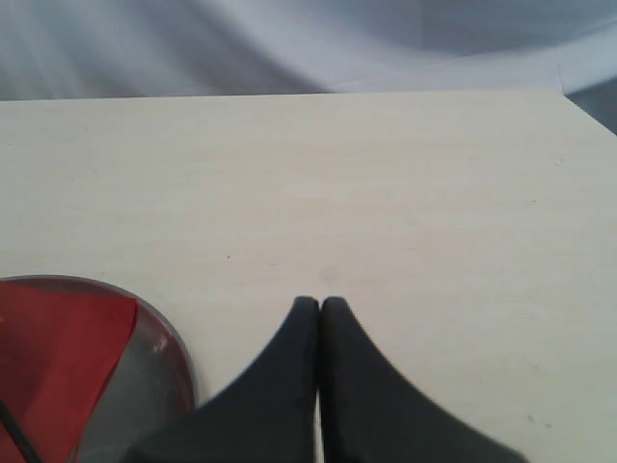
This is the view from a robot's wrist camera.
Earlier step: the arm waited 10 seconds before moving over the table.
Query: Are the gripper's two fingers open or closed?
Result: Closed
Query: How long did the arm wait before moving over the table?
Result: 10 seconds
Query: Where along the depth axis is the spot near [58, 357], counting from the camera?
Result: Roughly 28.7 centimeters
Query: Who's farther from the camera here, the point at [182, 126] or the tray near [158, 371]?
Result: The point at [182, 126]
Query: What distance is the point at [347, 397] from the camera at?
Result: Roughly 7.2 centimeters
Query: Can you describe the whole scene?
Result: A pale, light wood-coloured tabletop fills most of the view, with a greyish-white backdrop behind it. At the lower left is part of a rounded dark grey dish with something flat and red in it. Black gripper fingers reach in from the bottom edge, and most of the table is bare.
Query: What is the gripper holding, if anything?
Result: Nothing visible
